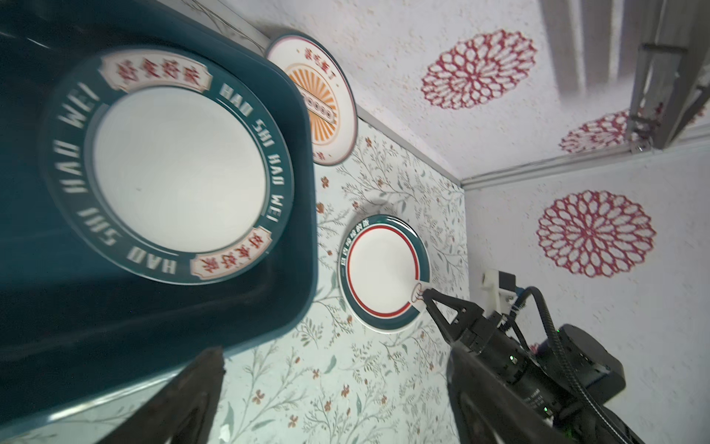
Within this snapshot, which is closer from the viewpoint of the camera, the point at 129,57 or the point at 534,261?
the point at 129,57

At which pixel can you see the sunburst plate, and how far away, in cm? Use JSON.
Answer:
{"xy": [323, 104], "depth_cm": 38.9}

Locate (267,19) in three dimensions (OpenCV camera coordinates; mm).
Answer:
(-91, -259, 342)

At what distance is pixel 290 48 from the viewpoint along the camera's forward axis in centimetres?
34.7

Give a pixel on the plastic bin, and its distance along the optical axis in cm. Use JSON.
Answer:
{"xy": [115, 326], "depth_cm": 20.0}

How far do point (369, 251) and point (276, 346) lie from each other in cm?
19.7

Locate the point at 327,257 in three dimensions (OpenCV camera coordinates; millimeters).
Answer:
(-11, 52, 369)

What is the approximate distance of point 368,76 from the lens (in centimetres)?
43.8

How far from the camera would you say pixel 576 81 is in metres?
0.429

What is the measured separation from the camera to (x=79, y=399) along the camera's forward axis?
137 millimetres

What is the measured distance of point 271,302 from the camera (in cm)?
26.9

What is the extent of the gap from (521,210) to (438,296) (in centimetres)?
53.5

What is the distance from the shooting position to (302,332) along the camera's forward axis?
0.327 m

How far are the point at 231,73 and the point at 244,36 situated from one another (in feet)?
0.380

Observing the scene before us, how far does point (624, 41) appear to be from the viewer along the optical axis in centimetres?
35.6

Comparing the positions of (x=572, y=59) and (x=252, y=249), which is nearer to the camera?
(x=252, y=249)

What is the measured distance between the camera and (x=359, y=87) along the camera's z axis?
46.2 centimetres

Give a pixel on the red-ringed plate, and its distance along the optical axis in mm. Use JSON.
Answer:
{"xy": [382, 273], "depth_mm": 421}

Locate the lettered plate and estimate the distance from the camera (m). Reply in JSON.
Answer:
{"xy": [169, 165], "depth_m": 0.206}

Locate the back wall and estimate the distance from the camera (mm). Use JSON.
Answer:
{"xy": [403, 127], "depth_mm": 576}

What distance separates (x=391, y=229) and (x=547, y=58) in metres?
0.349

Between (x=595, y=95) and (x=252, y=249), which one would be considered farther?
(x=595, y=95)
